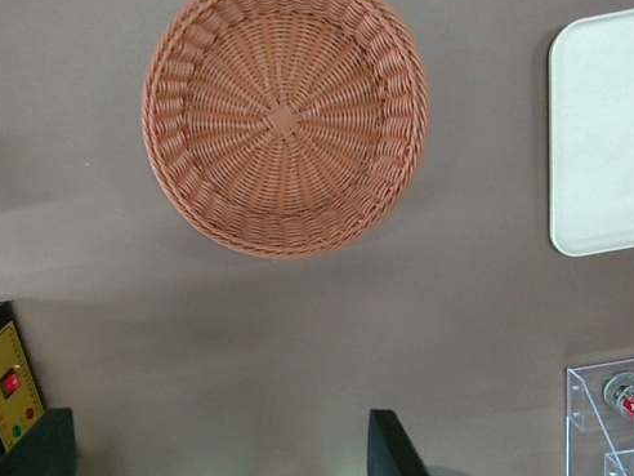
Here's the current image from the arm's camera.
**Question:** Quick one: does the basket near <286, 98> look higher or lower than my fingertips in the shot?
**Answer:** higher

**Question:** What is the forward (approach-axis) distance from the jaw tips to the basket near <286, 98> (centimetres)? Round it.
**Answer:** ~41 centimeters

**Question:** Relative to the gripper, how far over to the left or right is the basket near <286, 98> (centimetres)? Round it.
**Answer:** right by 4 centimeters

